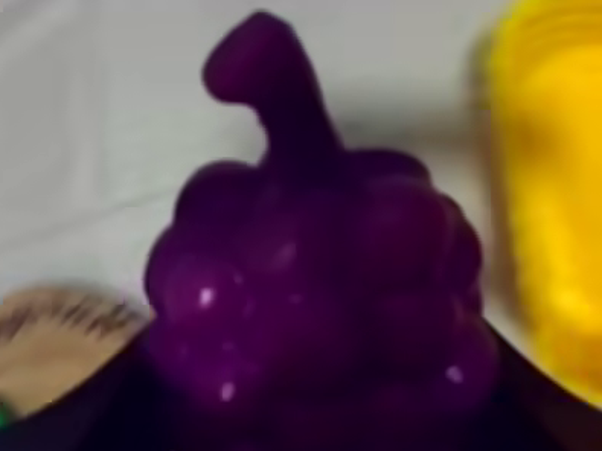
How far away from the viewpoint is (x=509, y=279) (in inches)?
13.85

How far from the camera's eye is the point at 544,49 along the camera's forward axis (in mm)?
336

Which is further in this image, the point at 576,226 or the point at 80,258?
the point at 80,258

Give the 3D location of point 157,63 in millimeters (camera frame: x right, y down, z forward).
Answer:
(-104, -116, 407)

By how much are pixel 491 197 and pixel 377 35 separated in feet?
0.427

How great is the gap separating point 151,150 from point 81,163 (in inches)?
2.33

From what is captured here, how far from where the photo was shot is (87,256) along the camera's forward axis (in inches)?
16.16

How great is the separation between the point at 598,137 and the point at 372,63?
0.512ft

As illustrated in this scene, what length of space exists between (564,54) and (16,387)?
18.38 inches

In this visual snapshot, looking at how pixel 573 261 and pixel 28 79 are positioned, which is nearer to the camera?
pixel 573 261

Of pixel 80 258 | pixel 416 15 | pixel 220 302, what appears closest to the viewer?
pixel 220 302

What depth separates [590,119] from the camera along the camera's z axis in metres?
0.345

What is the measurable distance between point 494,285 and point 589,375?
0.097 metres

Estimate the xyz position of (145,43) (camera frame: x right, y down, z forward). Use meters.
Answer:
(-0.115, -0.132, 0.411)

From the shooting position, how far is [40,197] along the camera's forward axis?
0.422m

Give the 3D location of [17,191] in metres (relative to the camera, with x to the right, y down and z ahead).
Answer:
(-0.223, -0.025, 0.427)

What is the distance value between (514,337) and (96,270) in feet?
0.944

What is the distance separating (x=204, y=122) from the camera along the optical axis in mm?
397

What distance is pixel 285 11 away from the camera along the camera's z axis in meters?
0.391

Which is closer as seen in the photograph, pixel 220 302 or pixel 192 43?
pixel 220 302

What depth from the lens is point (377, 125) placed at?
373mm

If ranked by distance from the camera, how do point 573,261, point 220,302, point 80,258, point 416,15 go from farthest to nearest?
1. point 80,258
2. point 416,15
3. point 573,261
4. point 220,302

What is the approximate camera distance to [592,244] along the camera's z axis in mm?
341
